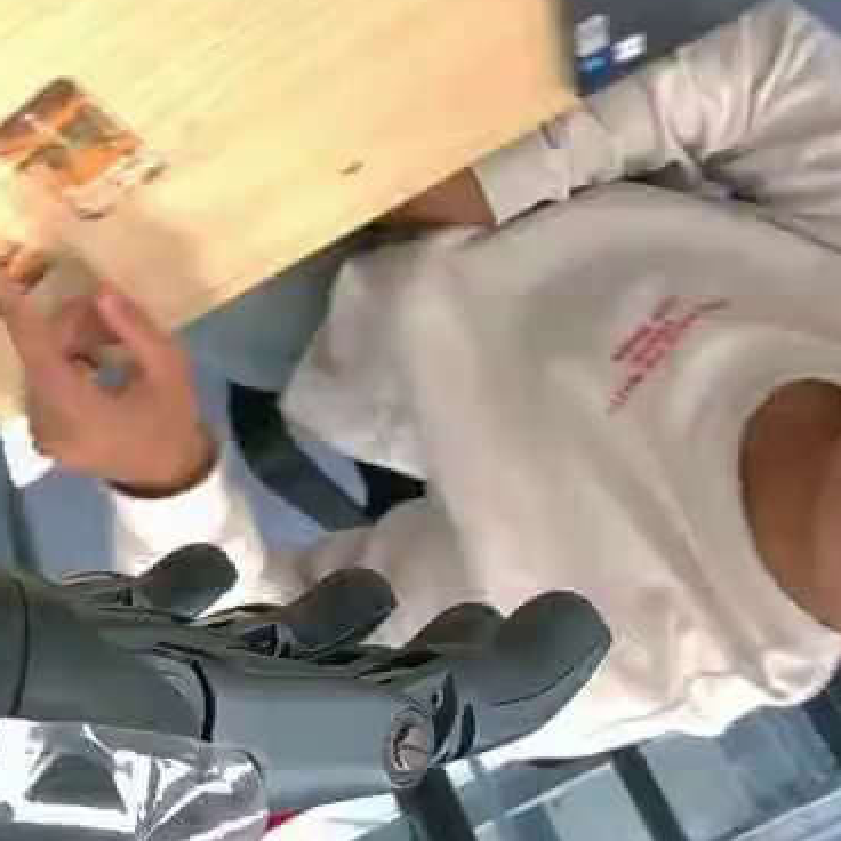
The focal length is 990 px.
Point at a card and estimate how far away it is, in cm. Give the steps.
Position in the image: (76, 156)
Endpoints: (37, 188), (114, 116)
Span in pixels = sqrt((114 - 37)^2 + (188 - 116)^2) = 105 px
Physical span: about 5.5 cm
Distance = focal length * physical span / span in pixels = 990 * 5.5 / 105 = 51.9 cm
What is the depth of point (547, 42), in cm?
57.3
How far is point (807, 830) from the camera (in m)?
2.956
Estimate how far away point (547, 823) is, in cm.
309.2
